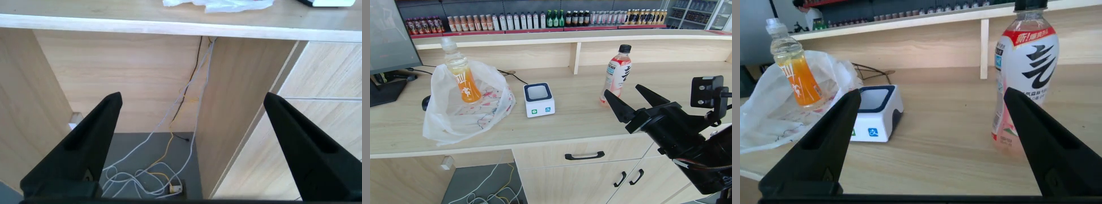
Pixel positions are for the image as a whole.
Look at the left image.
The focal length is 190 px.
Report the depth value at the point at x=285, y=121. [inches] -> The point at x=285, y=121 sits about 4.1in away.
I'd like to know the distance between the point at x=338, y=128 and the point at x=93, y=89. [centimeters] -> About 101.0cm.
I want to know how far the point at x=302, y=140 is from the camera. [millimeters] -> Somewhere near 90mm.
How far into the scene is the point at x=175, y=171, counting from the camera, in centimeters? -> About 108.4cm.
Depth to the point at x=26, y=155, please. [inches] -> Looks like 28.1in.
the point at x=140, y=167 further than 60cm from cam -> Yes.
